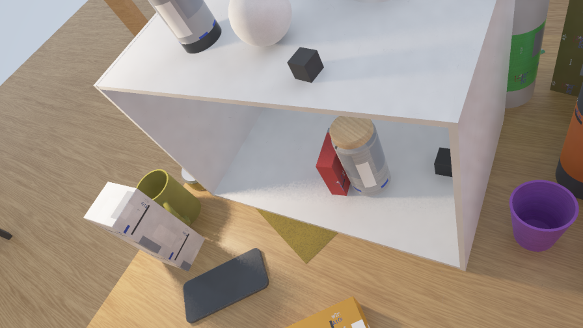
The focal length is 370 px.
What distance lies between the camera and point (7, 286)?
82.30 inches

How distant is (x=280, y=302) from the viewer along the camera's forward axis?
22.64 inches

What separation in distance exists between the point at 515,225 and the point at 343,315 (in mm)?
245

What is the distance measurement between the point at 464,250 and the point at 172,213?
1.534 feet

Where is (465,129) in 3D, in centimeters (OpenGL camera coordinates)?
(14.0, 2.8, -29.9)

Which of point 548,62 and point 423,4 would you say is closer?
point 423,4

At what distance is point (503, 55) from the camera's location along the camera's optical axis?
1.437 feet

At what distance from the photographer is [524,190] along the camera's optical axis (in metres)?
0.458

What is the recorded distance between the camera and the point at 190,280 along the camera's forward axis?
0.650 meters

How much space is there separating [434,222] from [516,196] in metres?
0.120

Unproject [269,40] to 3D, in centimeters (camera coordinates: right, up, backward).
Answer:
(-2.3, 12.8, -38.2)

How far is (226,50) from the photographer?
440mm

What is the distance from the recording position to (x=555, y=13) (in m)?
1.718

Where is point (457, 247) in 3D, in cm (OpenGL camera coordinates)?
(23.1, -11.6, -51.6)

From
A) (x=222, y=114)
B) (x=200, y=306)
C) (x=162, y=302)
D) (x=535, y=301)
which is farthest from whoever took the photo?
(x=222, y=114)

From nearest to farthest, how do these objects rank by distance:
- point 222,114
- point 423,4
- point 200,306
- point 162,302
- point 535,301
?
1. point 423,4
2. point 535,301
3. point 200,306
4. point 162,302
5. point 222,114

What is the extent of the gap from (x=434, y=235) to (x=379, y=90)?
30.9 centimetres

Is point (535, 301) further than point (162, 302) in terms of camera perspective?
No

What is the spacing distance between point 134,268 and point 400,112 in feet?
2.088

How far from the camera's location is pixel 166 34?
1.727ft

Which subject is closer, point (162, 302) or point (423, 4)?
point (423, 4)

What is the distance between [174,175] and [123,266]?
53.6cm

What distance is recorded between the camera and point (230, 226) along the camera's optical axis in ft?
2.284
